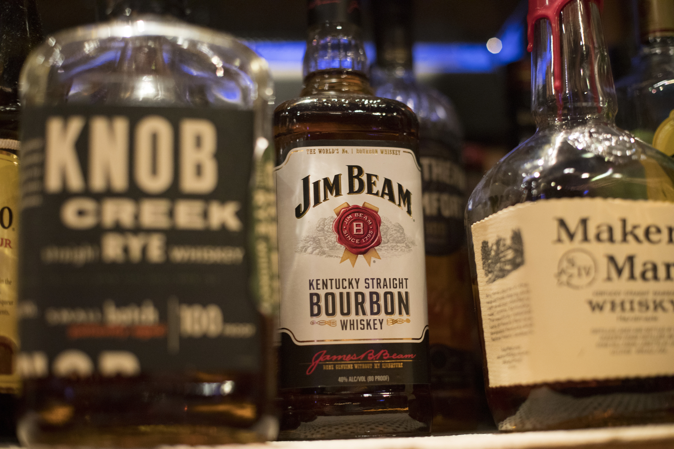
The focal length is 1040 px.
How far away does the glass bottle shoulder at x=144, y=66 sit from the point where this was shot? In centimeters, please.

47.4 centimeters

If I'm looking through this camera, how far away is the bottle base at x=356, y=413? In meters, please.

0.492 meters

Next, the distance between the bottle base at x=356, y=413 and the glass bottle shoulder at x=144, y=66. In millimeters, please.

189 millimeters

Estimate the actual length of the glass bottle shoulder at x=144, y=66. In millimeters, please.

109 millimeters

